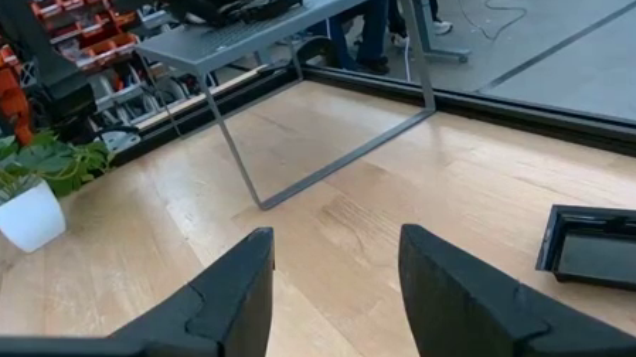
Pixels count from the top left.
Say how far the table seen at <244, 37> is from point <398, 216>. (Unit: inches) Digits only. 8.0
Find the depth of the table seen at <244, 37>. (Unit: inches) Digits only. 15.7
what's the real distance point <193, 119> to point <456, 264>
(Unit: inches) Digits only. 26.2
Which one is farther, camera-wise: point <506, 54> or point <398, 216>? point <506, 54>
